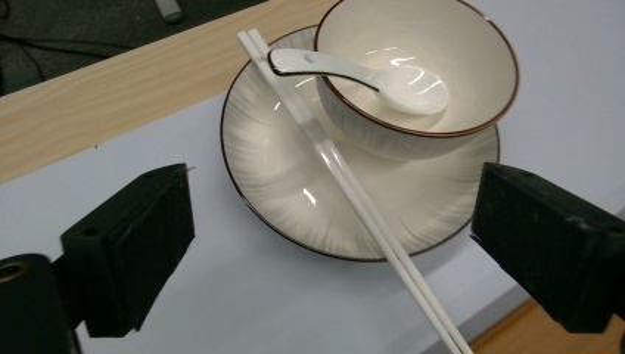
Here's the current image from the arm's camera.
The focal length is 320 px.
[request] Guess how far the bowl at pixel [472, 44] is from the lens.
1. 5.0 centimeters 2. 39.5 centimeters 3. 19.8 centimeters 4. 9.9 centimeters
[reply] 3. 19.8 centimeters
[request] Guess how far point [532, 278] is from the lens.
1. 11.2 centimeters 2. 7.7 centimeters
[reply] 2. 7.7 centimeters
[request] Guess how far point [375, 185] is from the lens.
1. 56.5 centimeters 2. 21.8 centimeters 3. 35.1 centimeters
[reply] 2. 21.8 centimeters
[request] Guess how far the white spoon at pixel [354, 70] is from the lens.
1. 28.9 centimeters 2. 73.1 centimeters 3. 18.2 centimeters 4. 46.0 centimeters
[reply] 3. 18.2 centimeters
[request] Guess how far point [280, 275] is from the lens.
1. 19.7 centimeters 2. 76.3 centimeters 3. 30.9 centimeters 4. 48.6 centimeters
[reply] 1. 19.7 centimeters
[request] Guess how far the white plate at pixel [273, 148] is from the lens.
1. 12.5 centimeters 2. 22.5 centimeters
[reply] 2. 22.5 centimeters
